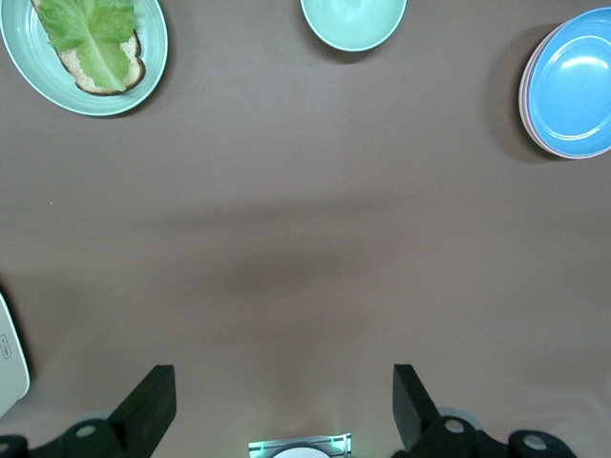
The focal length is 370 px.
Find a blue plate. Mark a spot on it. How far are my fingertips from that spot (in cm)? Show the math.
Where the fingertips would meet: at (285, 372), depth ≈ 16.4 cm
Blue plate: at (574, 84), depth ≈ 54.7 cm
Forward = object depth - fingertip depth = 54.7 - 16.4 = 38.3 cm
Right of the fingertips ≈ 40.6 cm
Down from the fingertips ≈ -28.4 cm
Straight-line distance = sqrt(forward^2 + right^2 + down^2) = sqrt(38.3^2 + 40.6^2 + (-28.4)^2) = 62.6 cm
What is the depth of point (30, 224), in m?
0.55
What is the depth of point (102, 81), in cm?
45.9
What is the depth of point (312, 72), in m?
0.52
